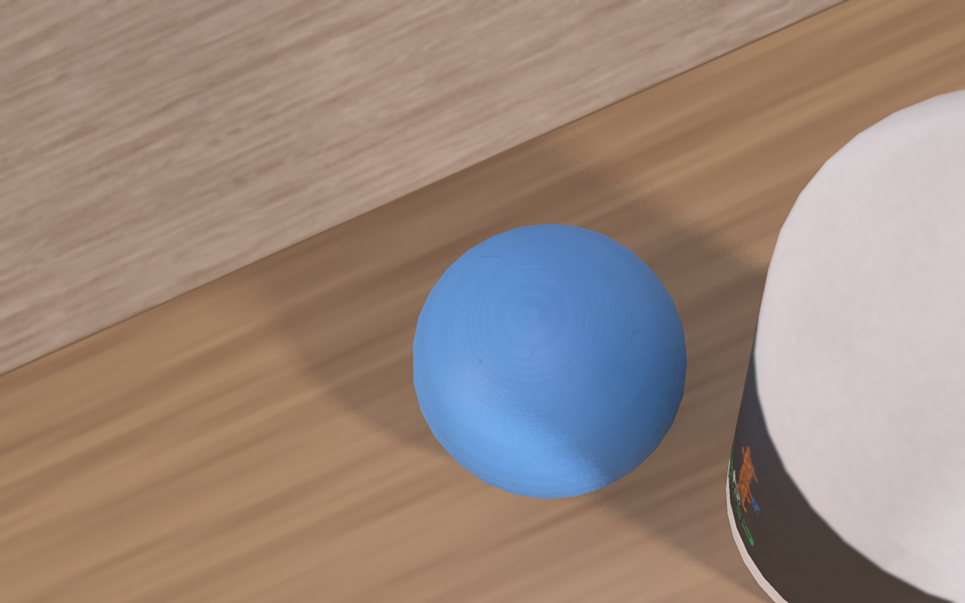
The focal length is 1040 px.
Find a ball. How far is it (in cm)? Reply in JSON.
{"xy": [549, 361], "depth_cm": 18.8}
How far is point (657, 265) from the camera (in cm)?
25.0
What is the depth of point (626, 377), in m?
0.191
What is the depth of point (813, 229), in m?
0.117
